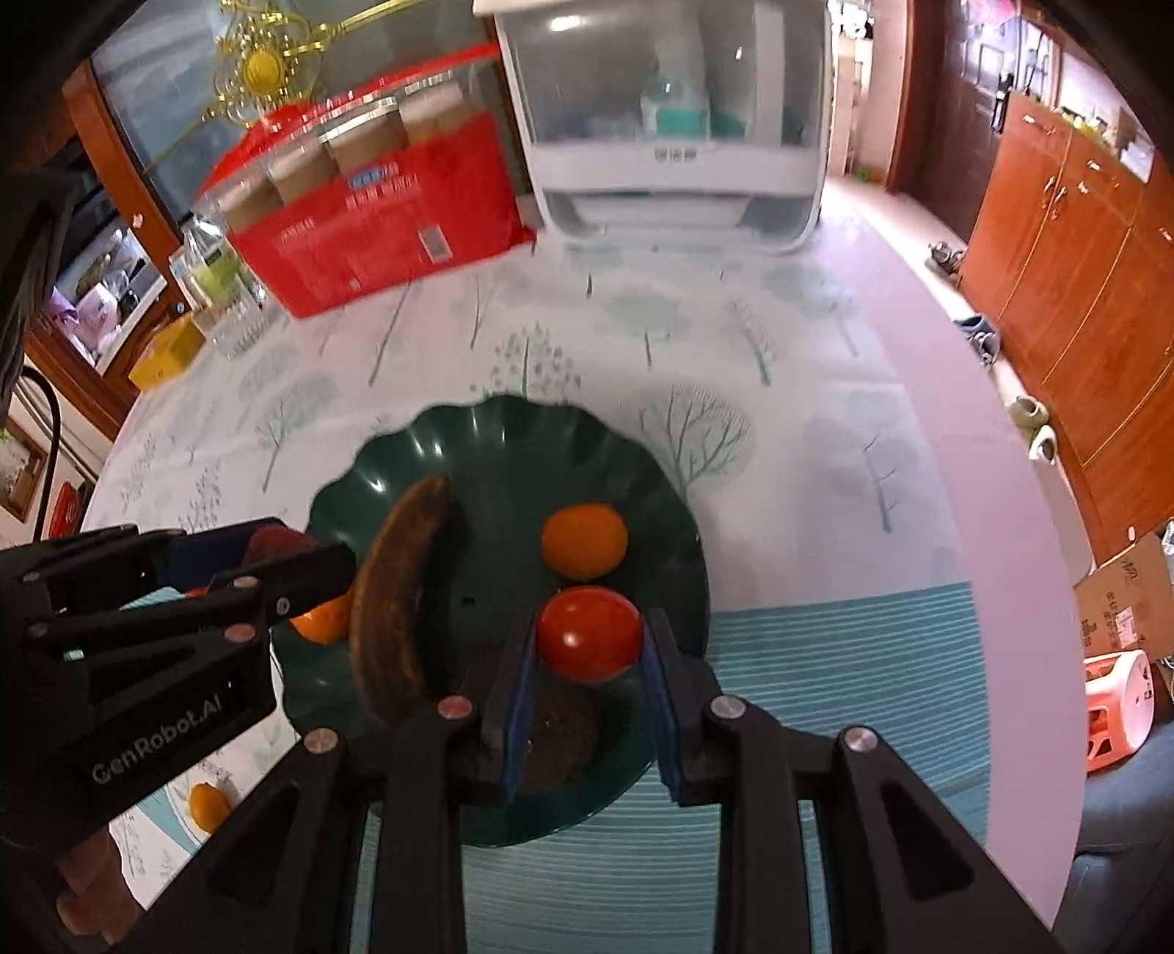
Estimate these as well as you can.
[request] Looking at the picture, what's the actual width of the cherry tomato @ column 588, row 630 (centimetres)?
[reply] about 2.6cm
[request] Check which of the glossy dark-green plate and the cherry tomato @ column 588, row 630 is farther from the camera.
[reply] the glossy dark-green plate
